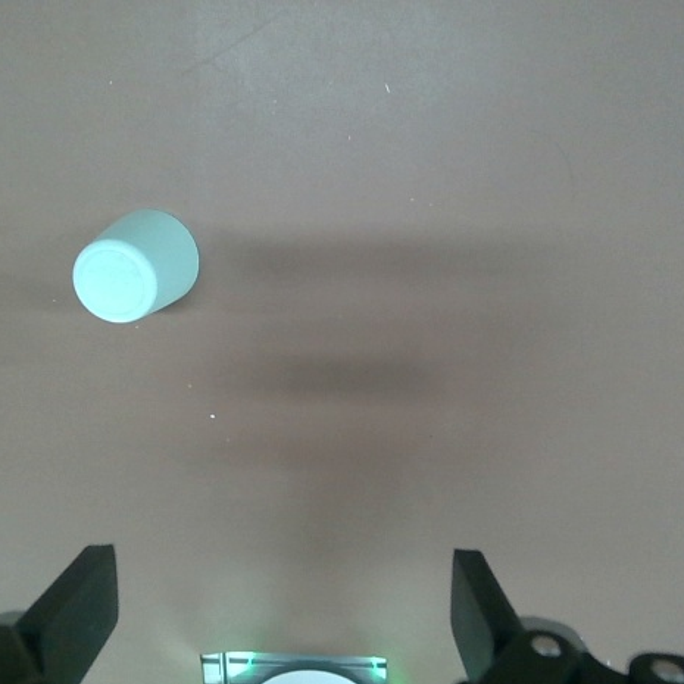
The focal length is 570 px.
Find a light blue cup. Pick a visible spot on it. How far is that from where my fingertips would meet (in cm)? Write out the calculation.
Where the fingertips would meet: at (289, 562), depth ≈ 16.4 cm
Light blue cup: at (139, 265), depth ≈ 36.7 cm
Forward = object depth - fingertip depth = 36.7 - 16.4 = 20.3 cm
Right of the fingertips ≈ -11.1 cm
Down from the fingertips ≈ -11.8 cm
Total distance = √(forward² + right² + down²) = √(20.3² + (-11.1)² + (-11.8)²) = 26.0 cm
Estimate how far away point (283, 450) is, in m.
0.512
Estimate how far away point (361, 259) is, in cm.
44.9
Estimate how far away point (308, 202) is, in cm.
43.3
